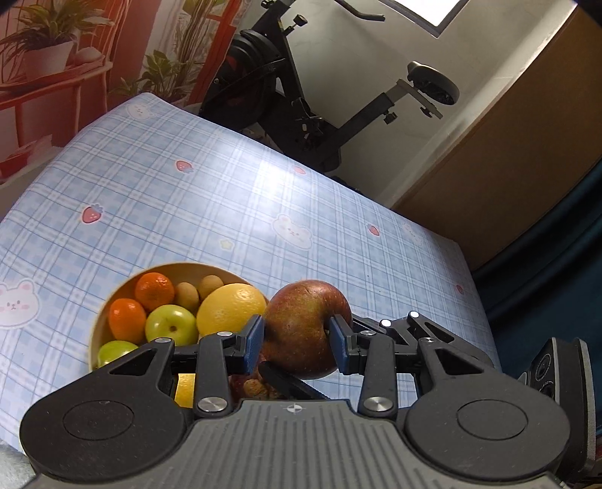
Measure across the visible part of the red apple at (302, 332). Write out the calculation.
True size ≈ 5.9 cm
Endpoints: (290, 373), (319, 280)
Apparent size = √((319 - 290)² + (373 - 280)²) = 97 px
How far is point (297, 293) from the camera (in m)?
0.164
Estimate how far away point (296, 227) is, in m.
0.413
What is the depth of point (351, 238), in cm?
46.5
